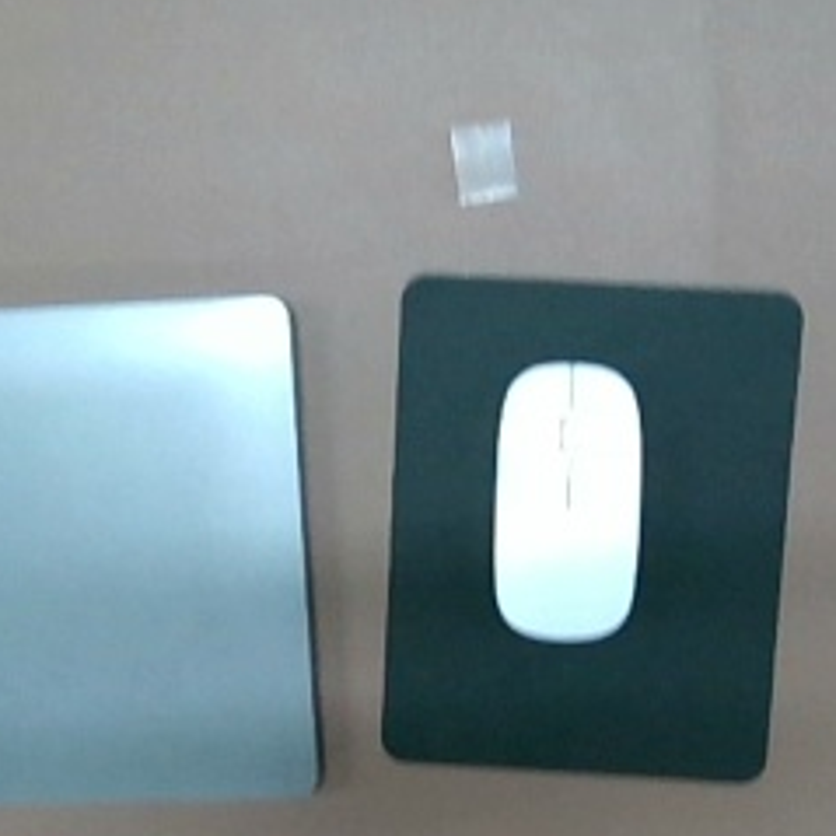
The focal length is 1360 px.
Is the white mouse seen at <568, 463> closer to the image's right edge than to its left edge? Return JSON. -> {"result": "yes"}
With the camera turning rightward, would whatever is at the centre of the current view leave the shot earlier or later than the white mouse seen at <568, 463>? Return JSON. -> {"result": "earlier"}
